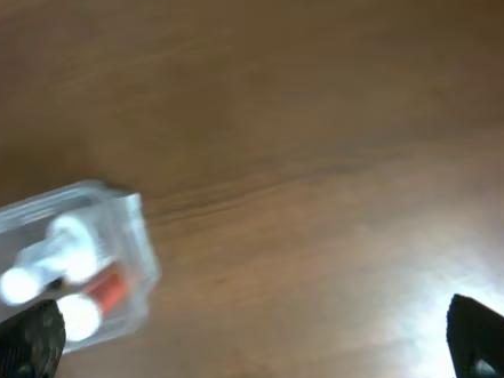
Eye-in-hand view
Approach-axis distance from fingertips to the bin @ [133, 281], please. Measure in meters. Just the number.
0.216
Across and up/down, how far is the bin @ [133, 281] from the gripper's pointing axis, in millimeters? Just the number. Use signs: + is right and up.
[-106, -162]
